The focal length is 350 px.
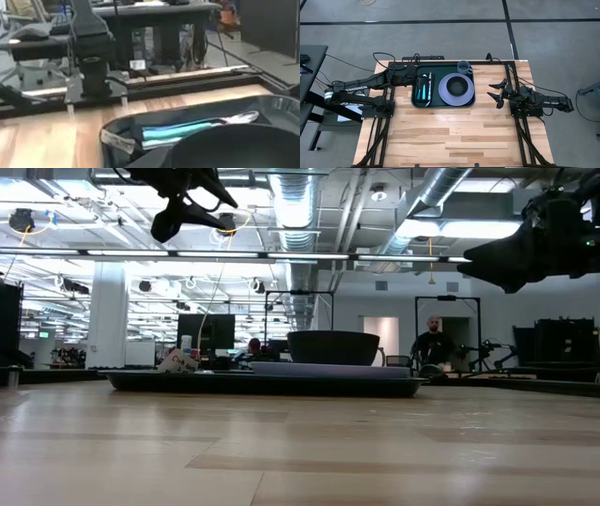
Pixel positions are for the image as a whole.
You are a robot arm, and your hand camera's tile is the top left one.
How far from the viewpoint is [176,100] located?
0.742 meters

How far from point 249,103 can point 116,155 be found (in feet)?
0.904

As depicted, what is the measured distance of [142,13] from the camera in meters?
1.398

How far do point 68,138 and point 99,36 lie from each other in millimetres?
218

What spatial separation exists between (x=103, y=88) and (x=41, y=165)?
25.8 cm

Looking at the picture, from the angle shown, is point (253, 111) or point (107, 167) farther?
point (253, 111)

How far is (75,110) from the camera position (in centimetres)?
74.4

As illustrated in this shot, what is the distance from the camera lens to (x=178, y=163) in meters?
0.345

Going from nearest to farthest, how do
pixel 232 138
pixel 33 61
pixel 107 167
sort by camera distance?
pixel 232 138
pixel 107 167
pixel 33 61

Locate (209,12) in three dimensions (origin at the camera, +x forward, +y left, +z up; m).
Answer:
(1.496, -0.254, 0.307)

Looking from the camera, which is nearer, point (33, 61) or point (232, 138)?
point (232, 138)

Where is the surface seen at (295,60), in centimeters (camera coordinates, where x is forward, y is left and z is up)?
(447.0, -194.4, 31.8)

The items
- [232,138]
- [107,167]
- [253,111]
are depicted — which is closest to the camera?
[232,138]

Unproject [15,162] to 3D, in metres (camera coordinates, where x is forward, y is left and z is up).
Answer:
(0.551, 0.192, -0.116)

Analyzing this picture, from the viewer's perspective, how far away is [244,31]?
17.299 feet

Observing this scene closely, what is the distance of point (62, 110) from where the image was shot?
75.1cm

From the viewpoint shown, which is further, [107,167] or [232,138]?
[107,167]

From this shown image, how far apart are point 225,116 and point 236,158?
10.52 inches

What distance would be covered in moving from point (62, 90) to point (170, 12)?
707 mm

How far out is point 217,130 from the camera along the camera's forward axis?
375 mm

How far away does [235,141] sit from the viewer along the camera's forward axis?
37.3 centimetres

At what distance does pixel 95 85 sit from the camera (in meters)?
0.758

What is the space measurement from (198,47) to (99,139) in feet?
4.566
